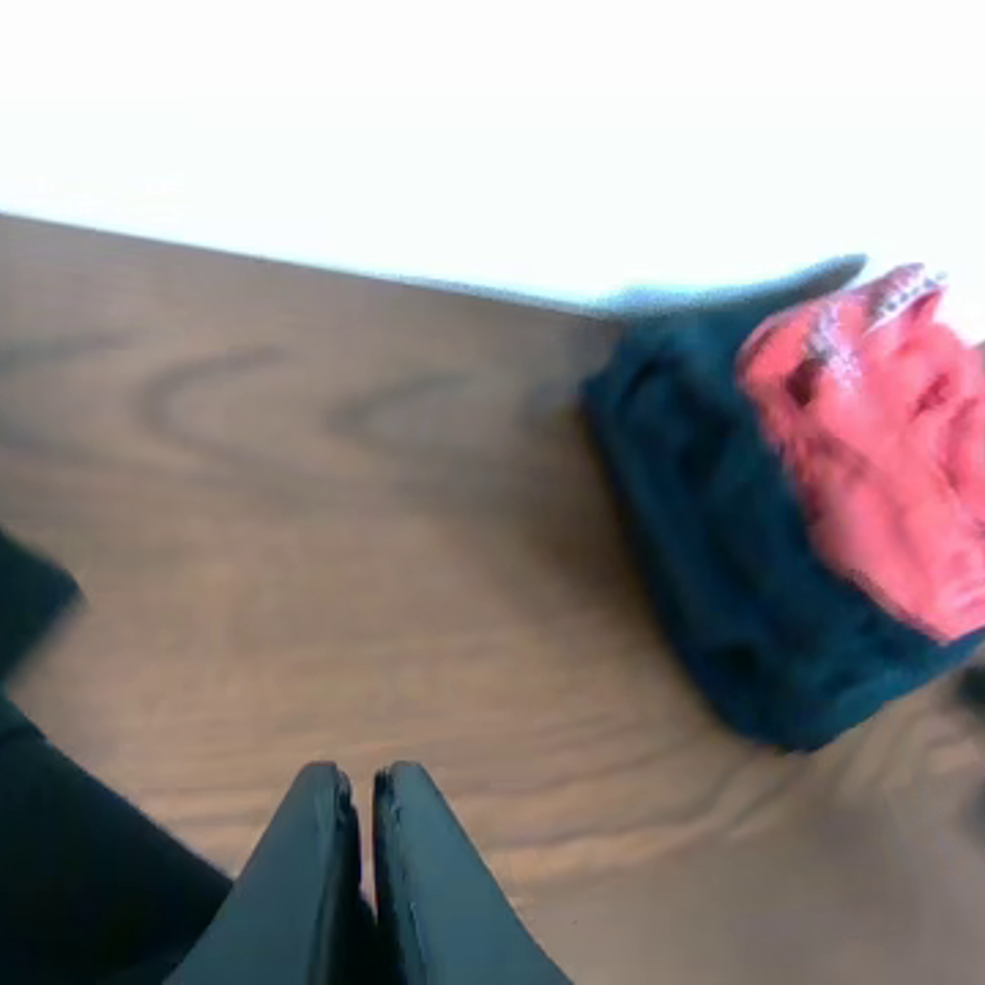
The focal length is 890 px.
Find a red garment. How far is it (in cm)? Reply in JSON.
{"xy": [865, 384], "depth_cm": 52.5}
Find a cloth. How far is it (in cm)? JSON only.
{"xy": [800, 658], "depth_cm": 48.8}
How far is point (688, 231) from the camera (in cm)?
55.8
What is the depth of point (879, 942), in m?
0.517
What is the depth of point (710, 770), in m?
0.506
